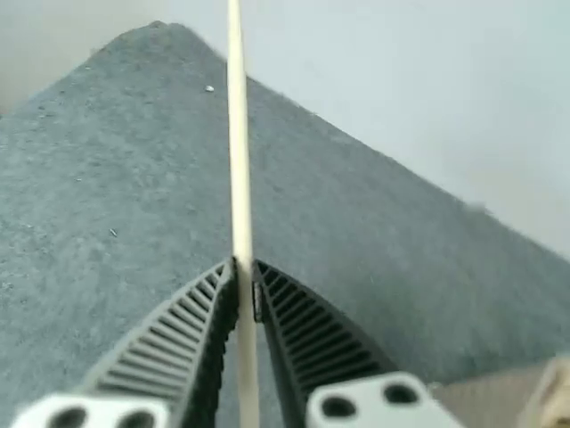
Between point (x=560, y=175) and point (x=363, y=361), the nearer to the camera turns out to be point (x=363, y=361).
The direct distance between point (x=495, y=323) and point (x=560, y=175) works out to 16 cm.
The estimated depth of point (x=495, y=323) from the camera is 42 cm.
From the lens, point (x=428, y=48) is about 38 cm away.
